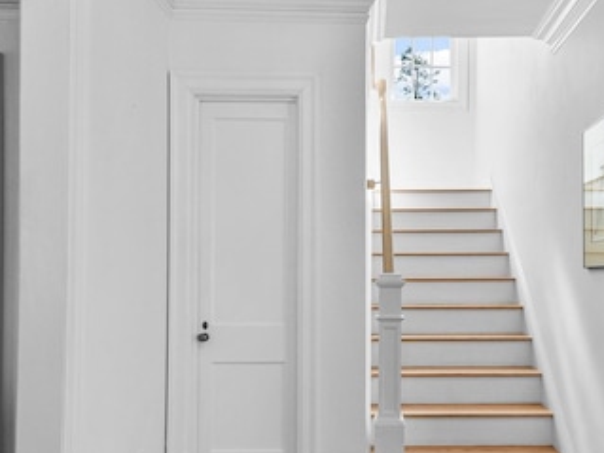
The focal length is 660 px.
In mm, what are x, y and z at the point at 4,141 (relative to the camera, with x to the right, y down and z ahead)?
(-1460, -411, 3551)

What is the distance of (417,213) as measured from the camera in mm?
5611

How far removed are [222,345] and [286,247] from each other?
615 millimetres

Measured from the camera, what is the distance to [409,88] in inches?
274

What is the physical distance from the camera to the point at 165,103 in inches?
139

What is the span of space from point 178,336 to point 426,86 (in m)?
4.48

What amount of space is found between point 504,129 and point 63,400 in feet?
13.2

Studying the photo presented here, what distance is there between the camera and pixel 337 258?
3409 millimetres

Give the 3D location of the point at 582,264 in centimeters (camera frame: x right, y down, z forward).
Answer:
(143, 19, 322)

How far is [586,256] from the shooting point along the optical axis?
3098 mm

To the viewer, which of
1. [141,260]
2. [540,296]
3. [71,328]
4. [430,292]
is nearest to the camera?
[71,328]

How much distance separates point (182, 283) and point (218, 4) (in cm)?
144

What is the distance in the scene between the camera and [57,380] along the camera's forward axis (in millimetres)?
2348

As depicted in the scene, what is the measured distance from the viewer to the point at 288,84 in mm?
3521

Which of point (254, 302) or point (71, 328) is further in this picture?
point (254, 302)

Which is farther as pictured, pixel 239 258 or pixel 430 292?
pixel 430 292

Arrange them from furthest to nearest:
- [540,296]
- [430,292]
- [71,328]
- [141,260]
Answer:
1. [430,292]
2. [540,296]
3. [141,260]
4. [71,328]

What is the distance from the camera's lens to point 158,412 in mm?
3303

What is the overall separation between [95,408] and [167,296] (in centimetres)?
96

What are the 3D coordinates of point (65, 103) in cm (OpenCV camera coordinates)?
(-80, -42, 244)

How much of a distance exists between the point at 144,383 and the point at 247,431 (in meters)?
0.64

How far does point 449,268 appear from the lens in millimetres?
5051
